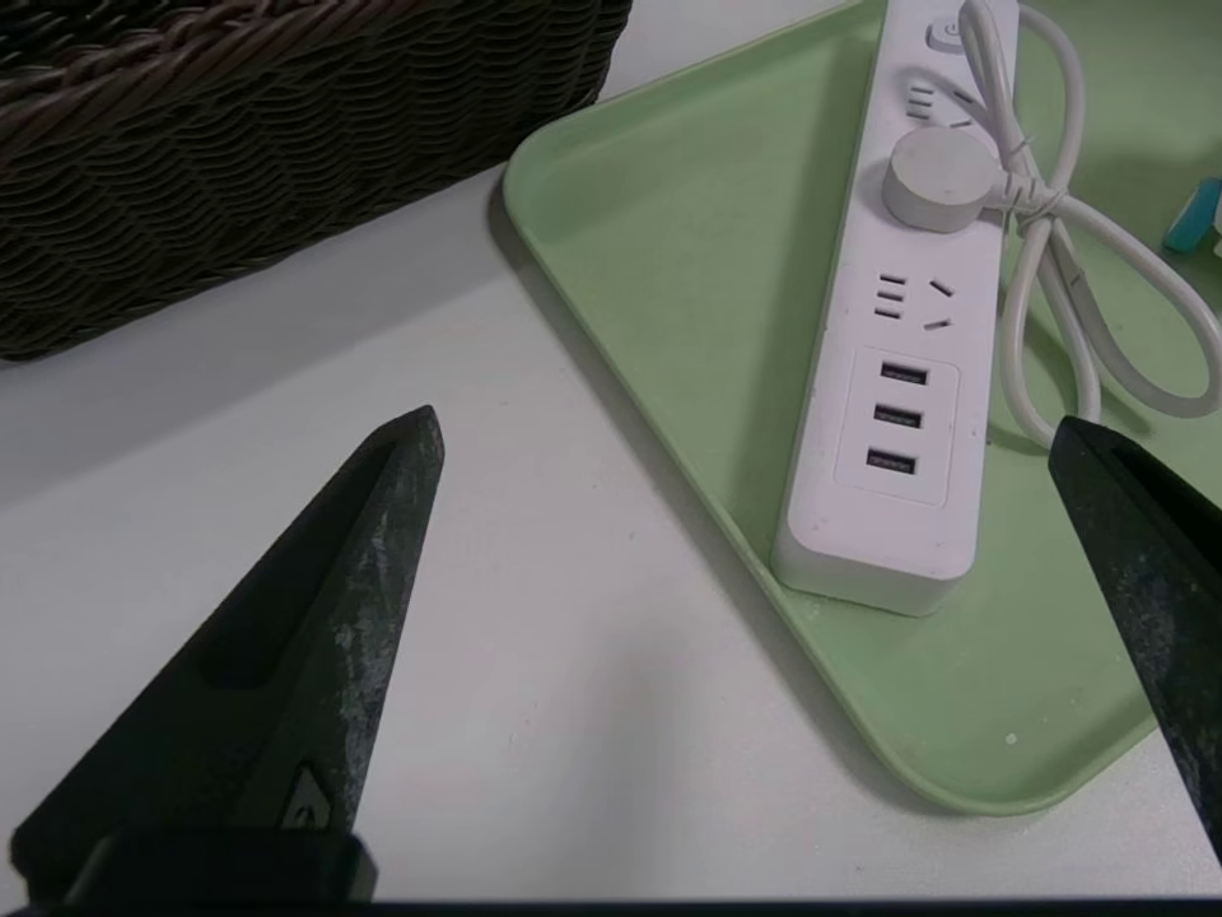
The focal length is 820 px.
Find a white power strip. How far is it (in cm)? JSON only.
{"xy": [881, 511], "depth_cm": 20.6}
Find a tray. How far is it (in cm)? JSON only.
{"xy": [677, 186], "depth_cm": 29.7}
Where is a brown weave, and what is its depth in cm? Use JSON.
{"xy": [124, 144], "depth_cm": 20.0}
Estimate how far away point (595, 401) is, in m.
0.260
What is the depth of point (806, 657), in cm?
22.3
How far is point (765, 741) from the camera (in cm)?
21.3
